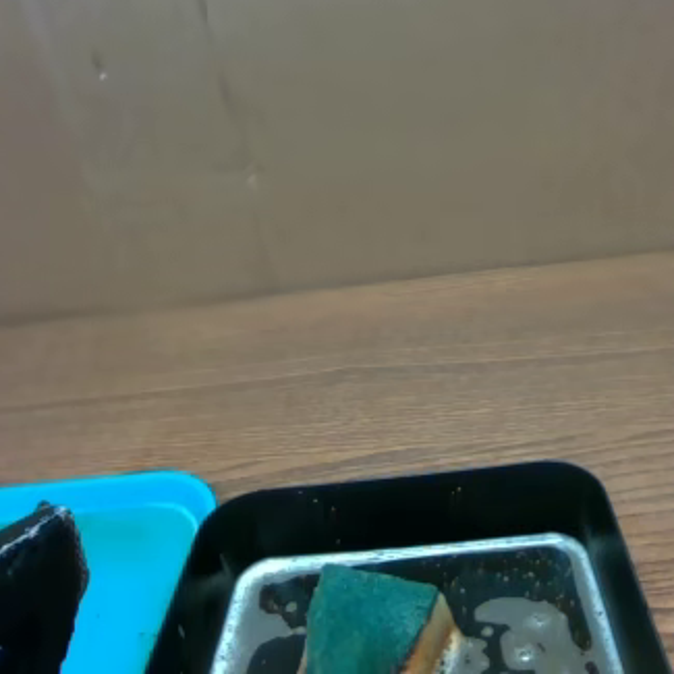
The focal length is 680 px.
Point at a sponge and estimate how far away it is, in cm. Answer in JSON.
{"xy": [380, 631], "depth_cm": 25.9}
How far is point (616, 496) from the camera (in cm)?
34.8
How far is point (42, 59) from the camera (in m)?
0.56
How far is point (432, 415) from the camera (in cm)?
43.8
